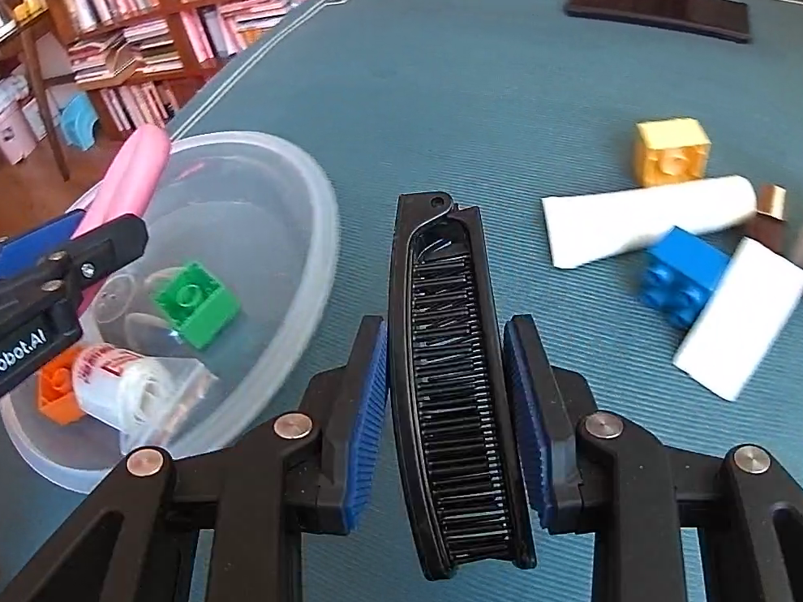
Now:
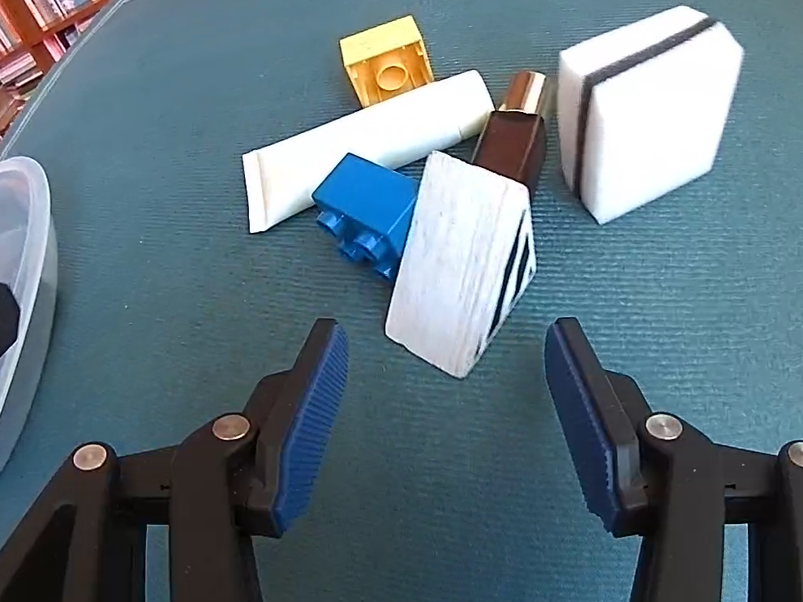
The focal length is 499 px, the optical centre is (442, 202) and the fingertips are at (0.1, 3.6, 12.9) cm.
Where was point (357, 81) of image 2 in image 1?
[651, 163]
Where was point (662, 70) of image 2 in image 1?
out of view
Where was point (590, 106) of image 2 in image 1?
out of view
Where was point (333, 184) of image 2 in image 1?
[667, 247]
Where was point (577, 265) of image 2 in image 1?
[799, 333]
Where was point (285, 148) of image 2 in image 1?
[586, 202]
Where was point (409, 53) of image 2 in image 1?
[692, 150]
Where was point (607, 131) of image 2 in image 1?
out of view
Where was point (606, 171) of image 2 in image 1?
out of view
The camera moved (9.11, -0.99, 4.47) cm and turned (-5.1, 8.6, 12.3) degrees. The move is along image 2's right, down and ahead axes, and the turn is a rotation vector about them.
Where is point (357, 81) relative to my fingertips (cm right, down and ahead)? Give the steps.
Match in image 1: (651, 163)
Lens distortion: too large to triangulate
Depth ≈ 19.2 cm
Right of the camera ≈ -3.4 cm
Down from the camera ≈ -4.8 cm
Offset = (right, down, depth) - fingertips = (-3.4, -4.8, 19.2) - (0.1, 3.6, 12.9) = (-3.5, -8.4, 6.3) cm
Would the fingertips close on that exact spot? no
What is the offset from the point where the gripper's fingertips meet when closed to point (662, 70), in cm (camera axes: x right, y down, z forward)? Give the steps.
Match in image 1: out of view, so can't triangulate
Depth ≈ 11.8 cm
Right of the camera ≈ 5.8 cm
Down from the camera ≈ -3.4 cm
Offset = (right, down, depth) - fingertips = (5.8, -3.4, 11.8) - (0.1, 3.6, 12.9) = (5.7, -7.0, -1.1) cm
Would the fingertips close on that exact spot? no
